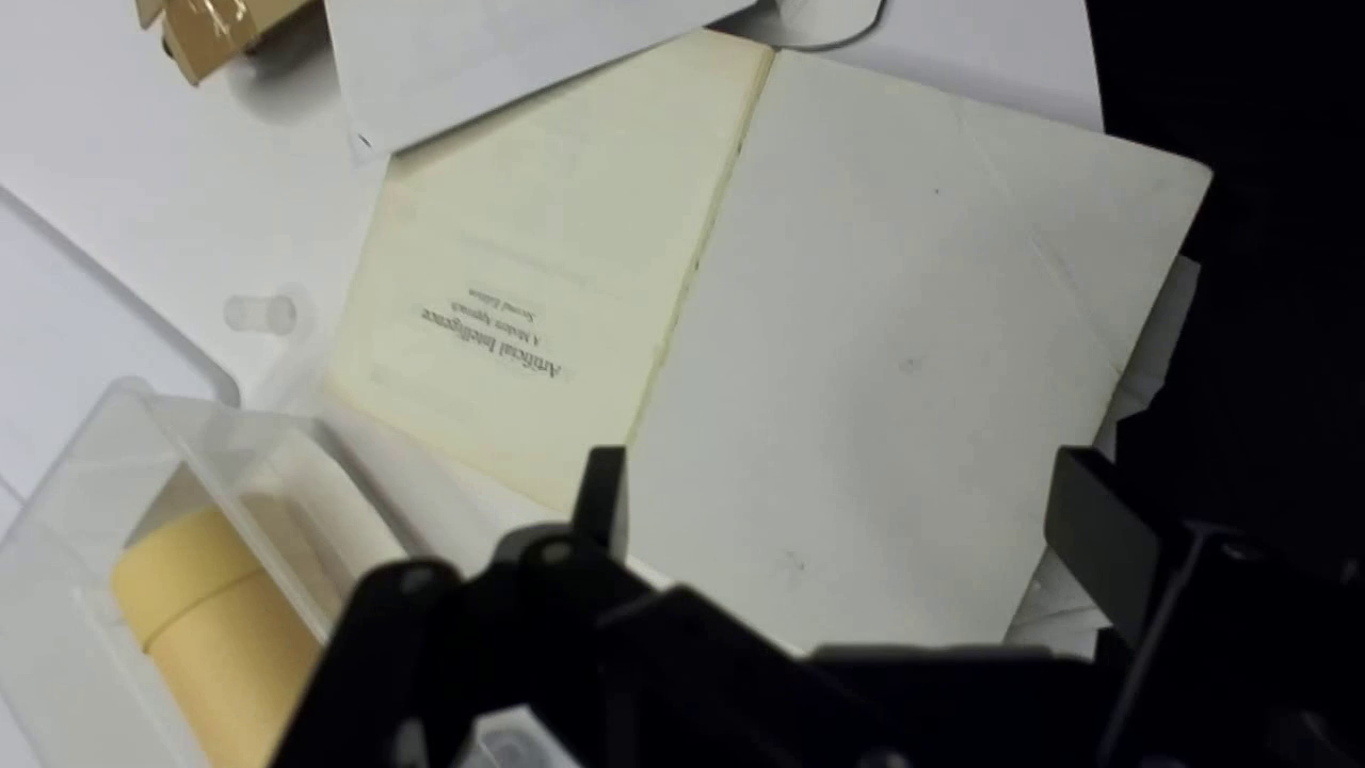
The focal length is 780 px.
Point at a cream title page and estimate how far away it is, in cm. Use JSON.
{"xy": [512, 266], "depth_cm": 39.2}
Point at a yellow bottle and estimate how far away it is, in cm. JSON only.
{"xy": [224, 628], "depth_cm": 39.7}
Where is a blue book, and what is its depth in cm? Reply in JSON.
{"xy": [906, 266], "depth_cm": 32.4}
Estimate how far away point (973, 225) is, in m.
0.316
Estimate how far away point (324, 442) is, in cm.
48.6
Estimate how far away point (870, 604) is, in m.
0.327
